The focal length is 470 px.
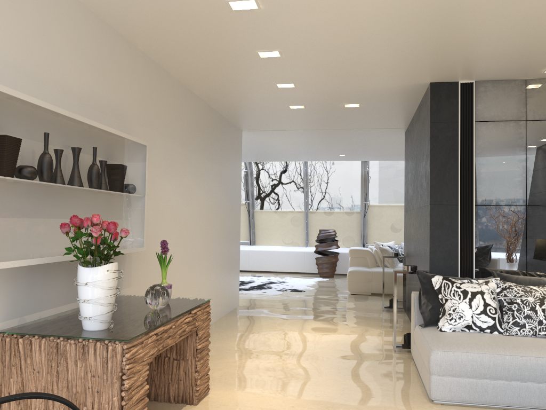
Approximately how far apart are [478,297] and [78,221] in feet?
10.9

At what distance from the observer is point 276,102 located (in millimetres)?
6025

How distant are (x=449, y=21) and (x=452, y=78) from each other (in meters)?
1.46

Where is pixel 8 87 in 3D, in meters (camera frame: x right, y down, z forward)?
(-1.48, -0.66, 2.65)

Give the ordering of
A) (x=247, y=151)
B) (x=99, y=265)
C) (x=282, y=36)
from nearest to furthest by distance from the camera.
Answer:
(x=99, y=265) < (x=282, y=36) < (x=247, y=151)

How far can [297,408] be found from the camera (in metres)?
3.51

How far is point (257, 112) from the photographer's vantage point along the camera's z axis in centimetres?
656

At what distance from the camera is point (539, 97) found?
15.9ft

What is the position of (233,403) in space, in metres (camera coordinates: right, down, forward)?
(-0.30, 1.50, 3.58)

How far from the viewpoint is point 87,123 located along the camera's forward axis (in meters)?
3.13

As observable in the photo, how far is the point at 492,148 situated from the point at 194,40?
10.5 ft

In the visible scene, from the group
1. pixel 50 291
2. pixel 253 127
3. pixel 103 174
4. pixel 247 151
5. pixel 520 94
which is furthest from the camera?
pixel 247 151

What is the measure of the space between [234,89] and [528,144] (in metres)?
3.20

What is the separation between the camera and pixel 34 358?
99.6 inches

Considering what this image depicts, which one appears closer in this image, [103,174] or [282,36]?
[103,174]

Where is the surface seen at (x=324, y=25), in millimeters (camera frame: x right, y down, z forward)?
(398, -1387, 3656)

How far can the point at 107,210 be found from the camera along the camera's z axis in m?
3.38

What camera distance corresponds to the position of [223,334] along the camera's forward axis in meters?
5.76

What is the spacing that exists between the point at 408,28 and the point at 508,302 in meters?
2.47

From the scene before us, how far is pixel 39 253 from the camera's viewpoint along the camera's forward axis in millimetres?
2665

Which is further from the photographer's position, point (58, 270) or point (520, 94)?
point (520, 94)

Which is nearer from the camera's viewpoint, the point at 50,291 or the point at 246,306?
the point at 50,291

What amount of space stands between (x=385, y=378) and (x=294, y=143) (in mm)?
5558
